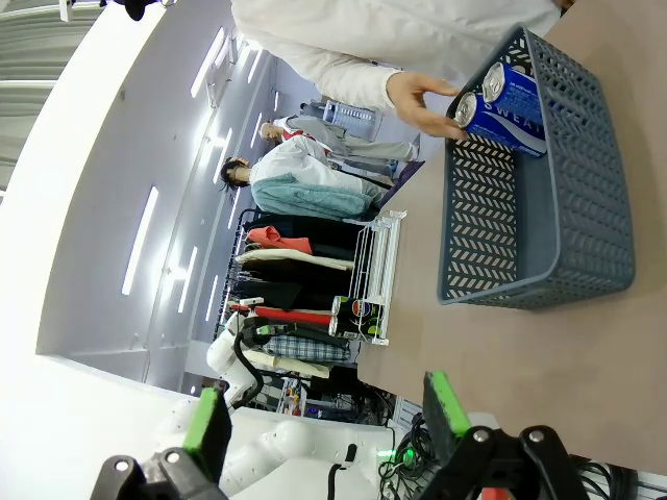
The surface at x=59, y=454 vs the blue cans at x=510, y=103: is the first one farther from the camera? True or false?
True.
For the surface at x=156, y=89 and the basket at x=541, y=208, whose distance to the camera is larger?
surface at x=156, y=89
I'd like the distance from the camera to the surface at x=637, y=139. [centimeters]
31
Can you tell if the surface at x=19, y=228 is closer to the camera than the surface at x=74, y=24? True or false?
True.
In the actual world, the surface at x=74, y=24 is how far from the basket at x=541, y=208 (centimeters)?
326
